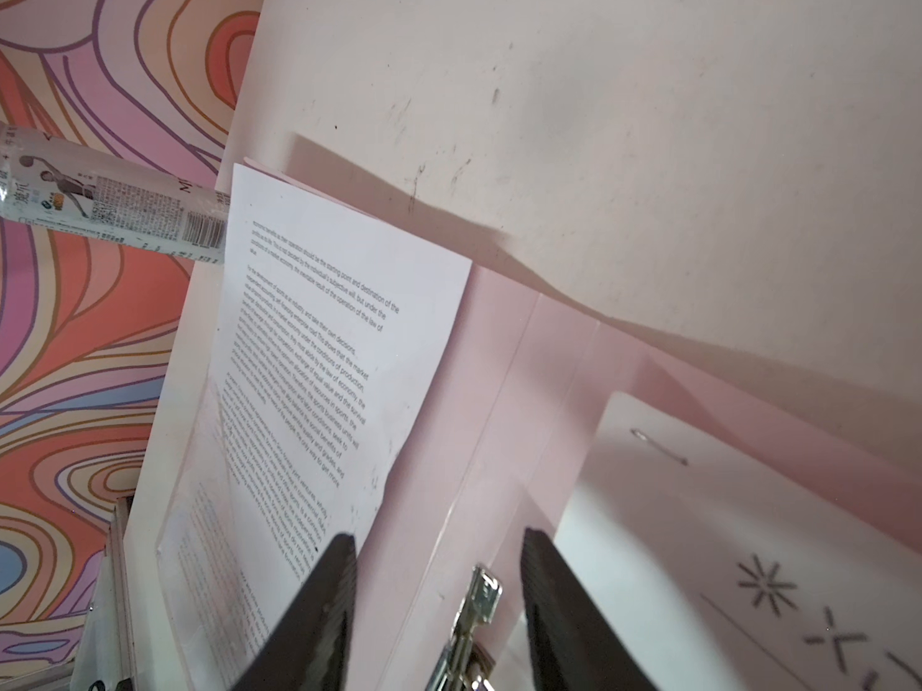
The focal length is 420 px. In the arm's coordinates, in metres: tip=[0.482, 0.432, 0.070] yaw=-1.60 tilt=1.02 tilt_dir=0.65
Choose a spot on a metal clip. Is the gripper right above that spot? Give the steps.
Metal clip: at (465, 663)
Going straight down, the gripper lands at: (539, 524)
Gap right in the image: about -0.031 m
Gap up in the image: about -0.043 m
Image right, in the arm's axes = (cos(yaw), sin(yaw)) = (cos(-1.60), sin(-1.60)) = (-0.029, -1.000)
Image up, in the arm's axes = (-sin(yaw), cos(yaw)) = (1.000, -0.029)
Move = gap right * image right + gap up * image up = -0.031 * (-0.029, -1.000) + (-0.043) * (1.000, -0.029) = (-0.042, 0.032) m
Target = tip + move = (0.482, 0.432) + (-0.042, 0.032) = (0.440, 0.464) m
Length of the move = sqrt((-0.042)^2 + 0.032^2) = 0.053 m
Lined up (within 0.02 m)? 0.053 >= 0.02, so no
